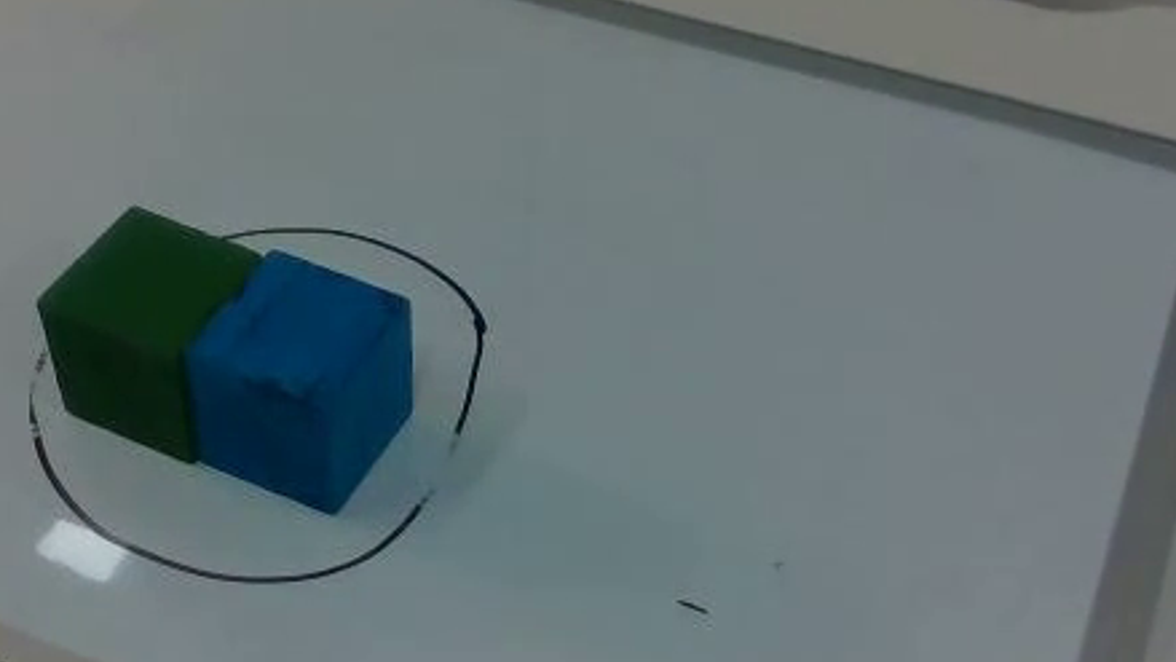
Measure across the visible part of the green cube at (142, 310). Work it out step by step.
Actual size ≈ 6.8 cm
Edges: (100, 425), (176, 222)
Apparent size = √((176 - 100)² + (425 - 222)²) = 217 px
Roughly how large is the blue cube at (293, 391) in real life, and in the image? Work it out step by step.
Actual size ≈ 6.7 cm
Edges: (258, 482), (339, 275)
Apparent size = √((339 - 258)² + (482 - 275)²) = 222 px
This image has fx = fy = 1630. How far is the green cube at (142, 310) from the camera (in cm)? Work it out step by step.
Depth = focal length · actual size / apparent size = 1630 · 6.8 / 217 = 51.1 cm
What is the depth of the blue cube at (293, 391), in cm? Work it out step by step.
Depth = focal length · actual size / apparent size = 1630 · 6.7 / 222 = 49.2 cm
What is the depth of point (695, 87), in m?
0.646
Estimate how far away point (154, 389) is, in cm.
48.6
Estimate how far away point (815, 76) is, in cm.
65.1
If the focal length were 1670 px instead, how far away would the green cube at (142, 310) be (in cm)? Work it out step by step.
Depth = focal length · actual size / apparent size = 1670 · 6.8 / 217 = 52.3 cm
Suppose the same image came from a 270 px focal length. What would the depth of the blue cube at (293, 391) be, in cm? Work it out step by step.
Depth = focal length · actual size / apparent size = 270 · 6.7 / 222 = 8.1 cm
